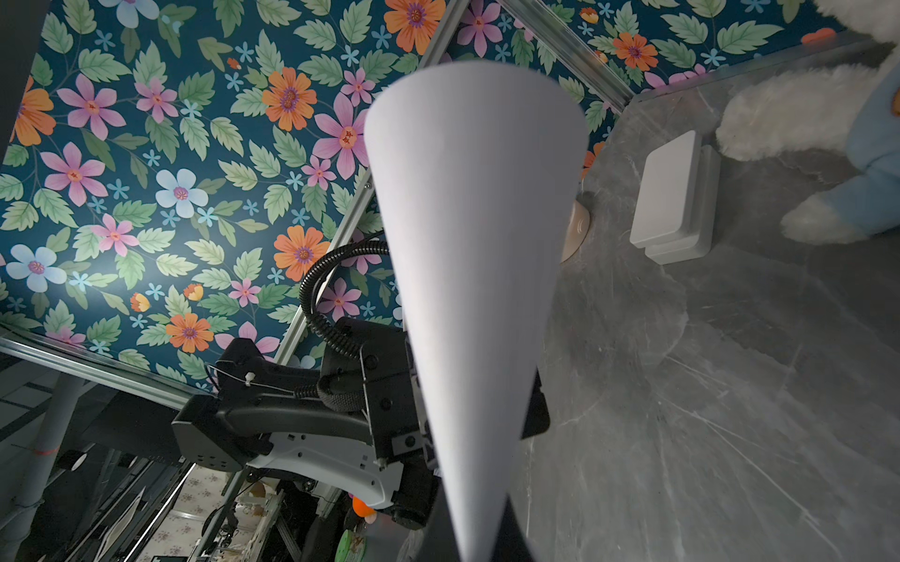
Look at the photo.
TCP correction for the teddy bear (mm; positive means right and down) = (+303, -86)
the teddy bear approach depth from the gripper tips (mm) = 237
